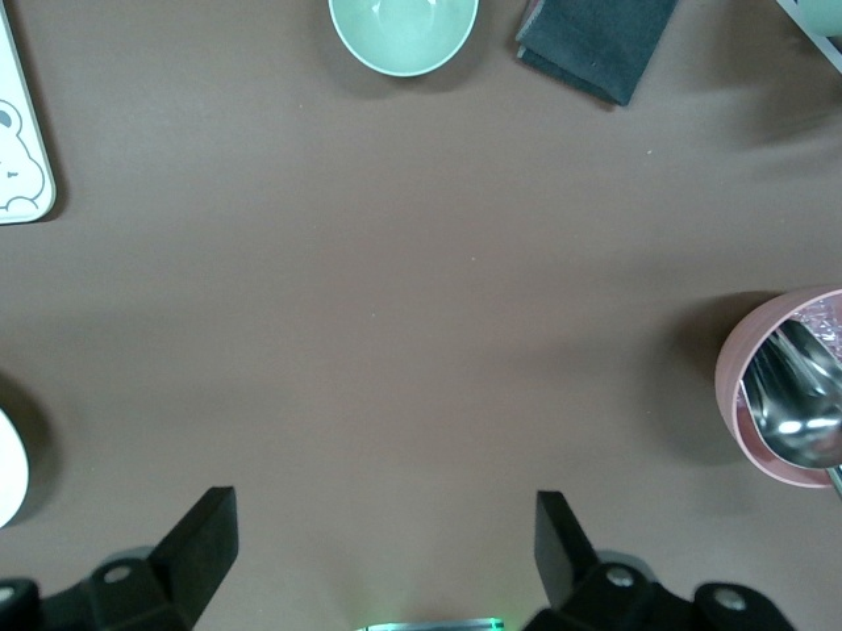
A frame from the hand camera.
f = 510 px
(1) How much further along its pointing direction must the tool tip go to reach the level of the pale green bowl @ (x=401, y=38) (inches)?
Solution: 12.7 inches ahead.
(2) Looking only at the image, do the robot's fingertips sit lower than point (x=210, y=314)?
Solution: Yes.
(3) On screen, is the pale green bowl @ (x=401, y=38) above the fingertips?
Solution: Yes.
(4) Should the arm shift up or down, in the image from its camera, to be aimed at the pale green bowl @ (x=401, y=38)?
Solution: Up.
